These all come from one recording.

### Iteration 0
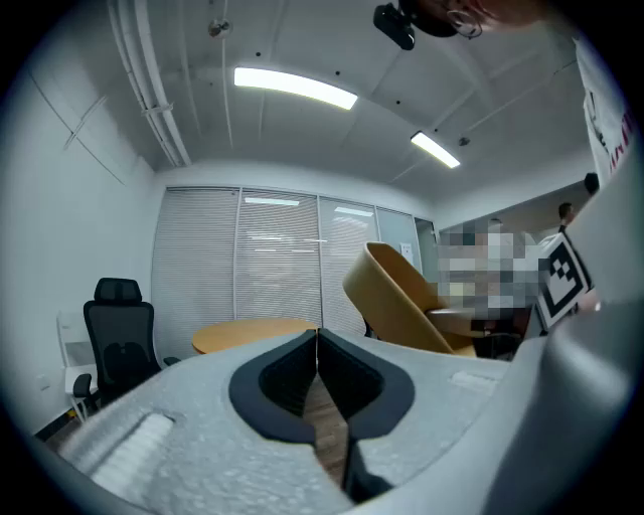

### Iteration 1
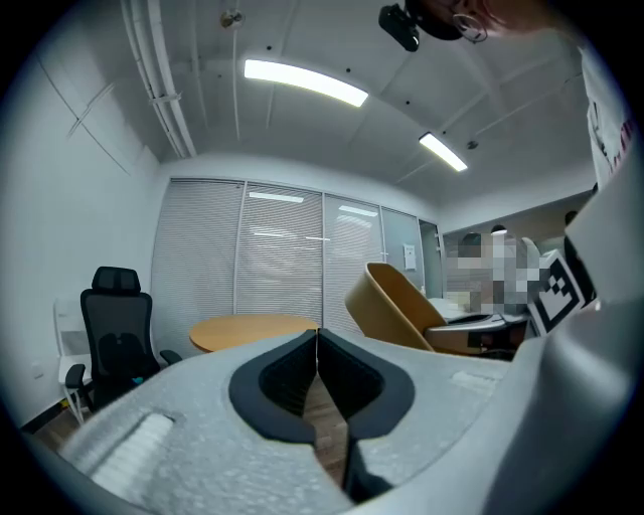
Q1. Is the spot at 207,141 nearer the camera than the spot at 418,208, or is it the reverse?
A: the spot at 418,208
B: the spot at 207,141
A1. B

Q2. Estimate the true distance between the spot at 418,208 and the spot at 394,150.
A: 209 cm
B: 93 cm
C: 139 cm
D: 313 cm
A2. C

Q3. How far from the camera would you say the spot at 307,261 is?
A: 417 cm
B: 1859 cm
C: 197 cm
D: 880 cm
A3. C

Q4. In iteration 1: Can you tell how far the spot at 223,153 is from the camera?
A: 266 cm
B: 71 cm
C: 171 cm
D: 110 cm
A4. C

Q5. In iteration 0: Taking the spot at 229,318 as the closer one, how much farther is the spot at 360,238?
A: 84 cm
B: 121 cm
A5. A

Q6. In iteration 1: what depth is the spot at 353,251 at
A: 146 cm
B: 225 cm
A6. B

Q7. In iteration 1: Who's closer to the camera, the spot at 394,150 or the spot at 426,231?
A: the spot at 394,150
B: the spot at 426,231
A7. A

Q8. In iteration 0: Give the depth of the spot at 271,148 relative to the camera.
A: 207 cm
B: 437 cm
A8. A

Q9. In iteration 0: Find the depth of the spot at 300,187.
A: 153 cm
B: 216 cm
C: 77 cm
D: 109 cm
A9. B

